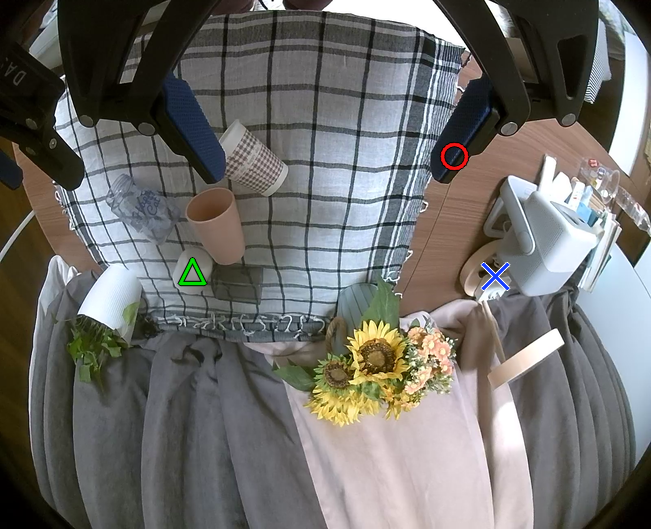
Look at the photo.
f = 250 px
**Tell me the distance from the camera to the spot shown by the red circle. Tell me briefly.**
Roughly 8.2 centimeters from the viewpoint.

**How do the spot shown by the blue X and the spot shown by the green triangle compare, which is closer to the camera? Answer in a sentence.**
That would be the spot shown by the green triangle.

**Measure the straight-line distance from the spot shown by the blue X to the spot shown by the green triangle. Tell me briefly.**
Approximately 62.4 centimeters.

